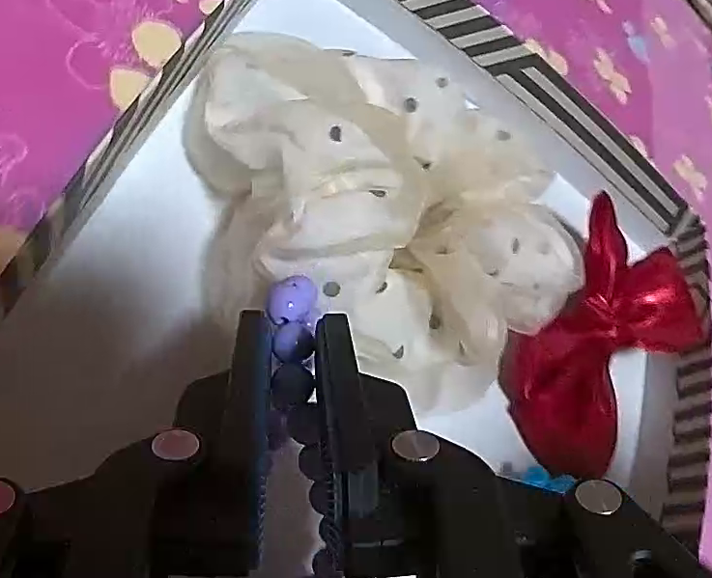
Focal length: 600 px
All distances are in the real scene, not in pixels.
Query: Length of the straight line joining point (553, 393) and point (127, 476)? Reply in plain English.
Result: Point (553, 393) and point (127, 476) sit about 5.9 inches from each other.
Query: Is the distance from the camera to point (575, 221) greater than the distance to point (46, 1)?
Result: Yes
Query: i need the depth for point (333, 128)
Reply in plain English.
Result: Looking through the camera, point (333, 128) is about 5.5 inches away.
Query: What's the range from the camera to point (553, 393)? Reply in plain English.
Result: The depth at point (553, 393) is 7.4 inches.
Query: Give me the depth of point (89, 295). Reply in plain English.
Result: The distance between the lens and point (89, 295) is 5.1 inches.
